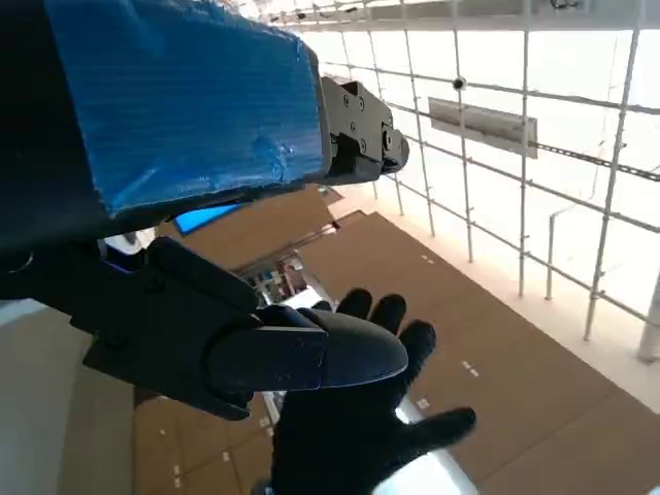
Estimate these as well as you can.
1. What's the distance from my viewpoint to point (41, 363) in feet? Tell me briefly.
Somewhere near 5.8 feet.
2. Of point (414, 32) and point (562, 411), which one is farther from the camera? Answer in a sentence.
I'd go with point (414, 32).
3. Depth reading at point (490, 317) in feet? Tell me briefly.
8.2 feet from the camera.
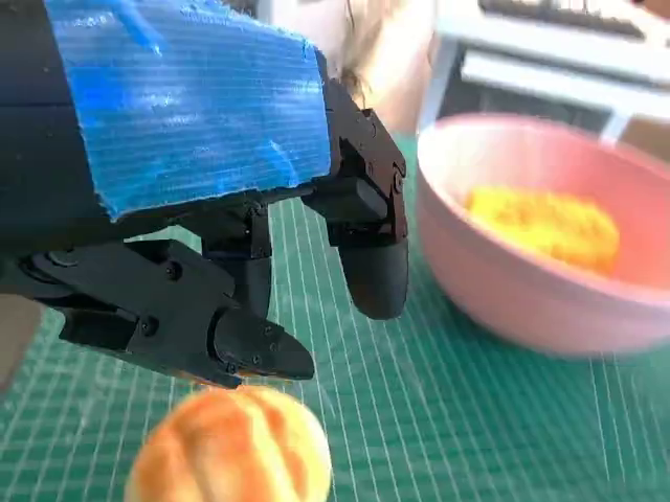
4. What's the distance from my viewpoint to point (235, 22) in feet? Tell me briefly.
Somewhere near 0.2 feet.
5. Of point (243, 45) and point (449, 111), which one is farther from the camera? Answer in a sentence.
I'd go with point (449, 111).
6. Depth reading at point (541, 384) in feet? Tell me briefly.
0.8 feet from the camera.
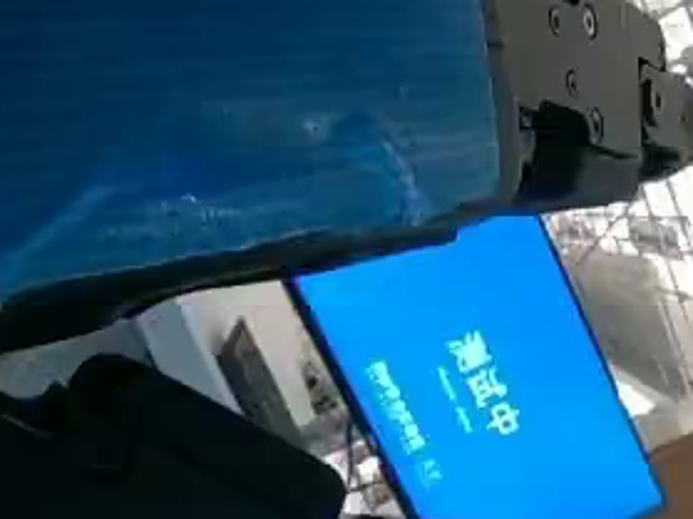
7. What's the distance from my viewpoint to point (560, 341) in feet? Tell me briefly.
Somewhere near 4.4 feet.
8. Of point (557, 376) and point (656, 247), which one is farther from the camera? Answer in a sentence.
I'd go with point (656, 247).
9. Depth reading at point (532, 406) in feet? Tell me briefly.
4.4 feet from the camera.
